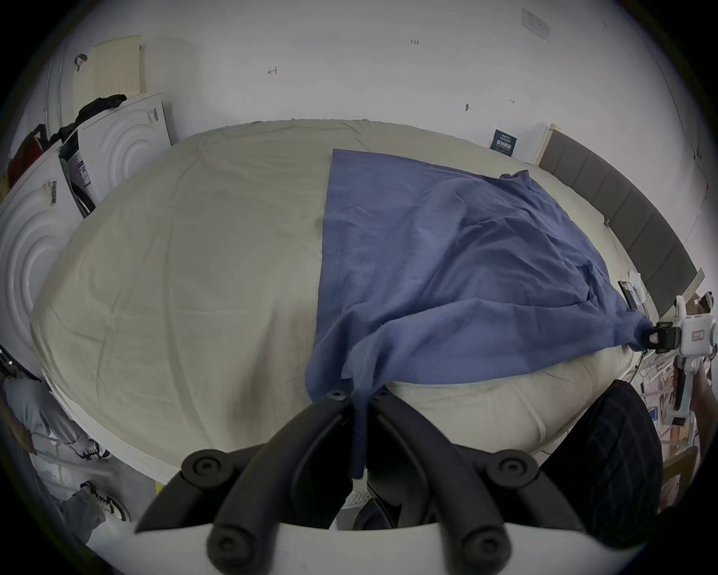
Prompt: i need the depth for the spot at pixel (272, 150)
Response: 399 millimeters

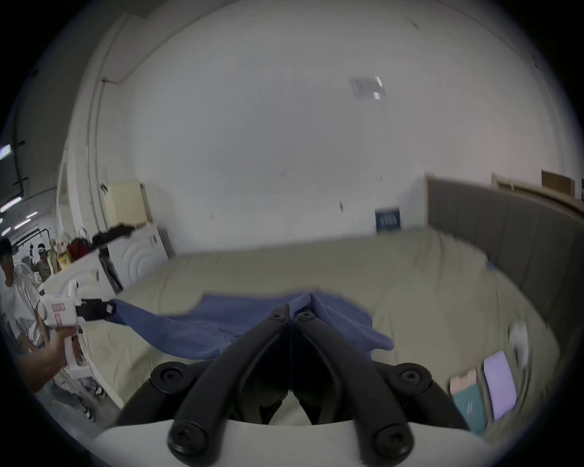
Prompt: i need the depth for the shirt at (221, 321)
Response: 477 millimeters

